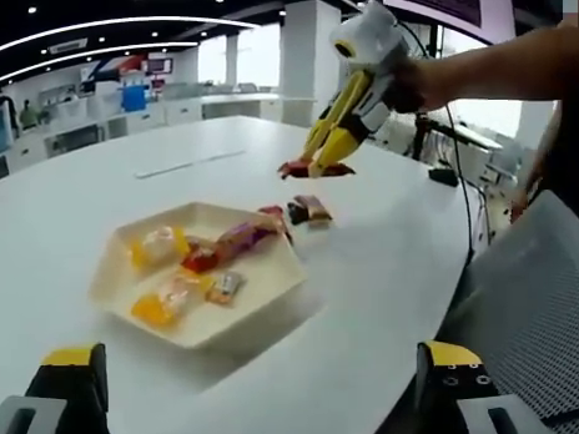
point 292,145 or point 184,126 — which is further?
point 184,126

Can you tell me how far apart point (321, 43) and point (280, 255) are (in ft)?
14.532

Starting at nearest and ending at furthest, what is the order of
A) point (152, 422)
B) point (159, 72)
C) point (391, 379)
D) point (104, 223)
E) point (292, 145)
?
point (152, 422) → point (391, 379) → point (104, 223) → point (292, 145) → point (159, 72)

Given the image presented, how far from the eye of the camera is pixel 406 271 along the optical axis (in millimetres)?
301

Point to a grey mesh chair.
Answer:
[554, 304]

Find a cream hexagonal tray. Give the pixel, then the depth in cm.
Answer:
[202,268], 25.4 cm

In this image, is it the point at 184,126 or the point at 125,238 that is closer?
the point at 125,238

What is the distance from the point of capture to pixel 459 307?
25.5 centimetres

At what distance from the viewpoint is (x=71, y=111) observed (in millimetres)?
1528

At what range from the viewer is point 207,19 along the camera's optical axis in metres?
4.333

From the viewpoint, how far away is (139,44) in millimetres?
4876

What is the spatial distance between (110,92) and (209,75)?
487.4 cm

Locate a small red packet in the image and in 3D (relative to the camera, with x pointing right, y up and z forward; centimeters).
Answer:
[310,208], at (2.9, 1.2, 37.7)

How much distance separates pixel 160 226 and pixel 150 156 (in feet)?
1.475

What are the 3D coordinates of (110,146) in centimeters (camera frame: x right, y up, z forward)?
(-64.5, 27.3, 78.2)

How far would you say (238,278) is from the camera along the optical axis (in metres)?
0.251

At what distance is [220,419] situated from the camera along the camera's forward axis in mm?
136

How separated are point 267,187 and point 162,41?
7.369 m

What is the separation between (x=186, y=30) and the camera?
16.888 ft

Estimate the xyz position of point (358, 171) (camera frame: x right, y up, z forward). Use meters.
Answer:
(0.170, 0.111, 0.624)
